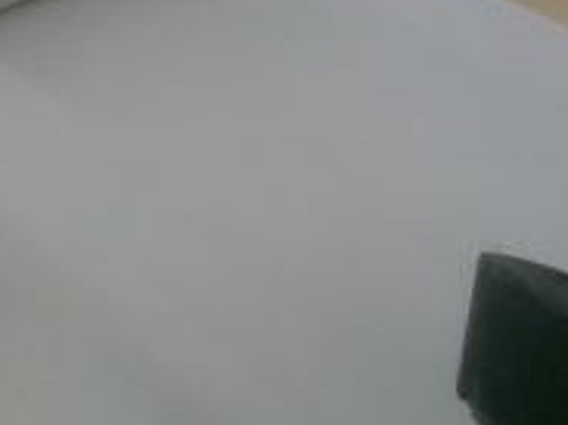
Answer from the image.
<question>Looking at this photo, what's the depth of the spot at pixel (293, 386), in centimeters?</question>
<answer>22.4 cm</answer>
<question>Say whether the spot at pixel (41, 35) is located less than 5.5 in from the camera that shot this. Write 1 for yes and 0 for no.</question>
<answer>0</answer>
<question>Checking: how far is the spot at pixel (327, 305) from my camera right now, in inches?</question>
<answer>9.8 in</answer>
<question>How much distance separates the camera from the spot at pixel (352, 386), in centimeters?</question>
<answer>22.8 cm</answer>
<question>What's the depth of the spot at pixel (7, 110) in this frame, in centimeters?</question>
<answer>29.8 cm</answer>
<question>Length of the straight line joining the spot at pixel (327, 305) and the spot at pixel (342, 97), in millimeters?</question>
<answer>123 mm</answer>
